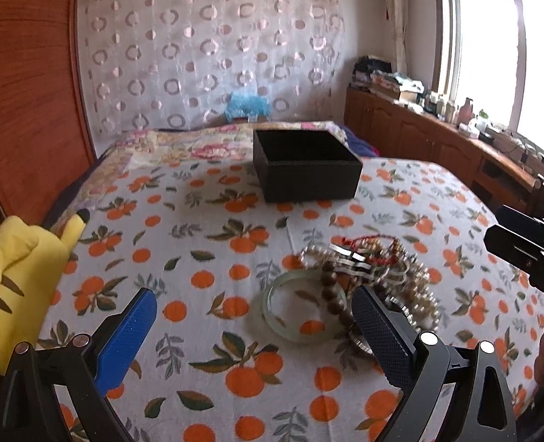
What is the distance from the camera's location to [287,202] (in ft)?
1.021

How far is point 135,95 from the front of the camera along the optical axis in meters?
1.612

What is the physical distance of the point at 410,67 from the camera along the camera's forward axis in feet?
5.257

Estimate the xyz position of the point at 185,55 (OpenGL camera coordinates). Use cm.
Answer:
(-67.8, 134.4, -154.4)

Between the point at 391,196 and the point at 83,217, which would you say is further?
the point at 83,217

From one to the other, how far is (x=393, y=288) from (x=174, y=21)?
2174mm

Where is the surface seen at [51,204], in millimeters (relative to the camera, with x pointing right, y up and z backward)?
(-852, 63, -650)

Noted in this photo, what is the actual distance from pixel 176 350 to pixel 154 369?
2.5cm

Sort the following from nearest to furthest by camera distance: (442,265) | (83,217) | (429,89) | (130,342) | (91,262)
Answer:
(130,342) → (91,262) → (442,265) → (83,217) → (429,89)

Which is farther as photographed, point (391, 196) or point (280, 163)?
point (391, 196)

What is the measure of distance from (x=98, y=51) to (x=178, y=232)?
216.0 cm

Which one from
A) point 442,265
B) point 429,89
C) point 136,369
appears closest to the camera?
point 136,369

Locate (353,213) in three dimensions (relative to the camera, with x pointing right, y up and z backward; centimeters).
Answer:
(10.6, 1.0, -30.2)

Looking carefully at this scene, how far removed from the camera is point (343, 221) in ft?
0.947

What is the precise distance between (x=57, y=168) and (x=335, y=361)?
1129mm

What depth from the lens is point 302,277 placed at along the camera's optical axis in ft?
0.726

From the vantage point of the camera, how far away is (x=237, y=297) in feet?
0.657

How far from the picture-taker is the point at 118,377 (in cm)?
6.0

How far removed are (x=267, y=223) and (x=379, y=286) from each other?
0.464 feet

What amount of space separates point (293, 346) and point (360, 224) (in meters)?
0.176

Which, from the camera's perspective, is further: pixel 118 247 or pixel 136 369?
pixel 118 247

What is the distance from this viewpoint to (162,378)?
137 mm

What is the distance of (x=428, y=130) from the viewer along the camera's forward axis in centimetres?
127.6
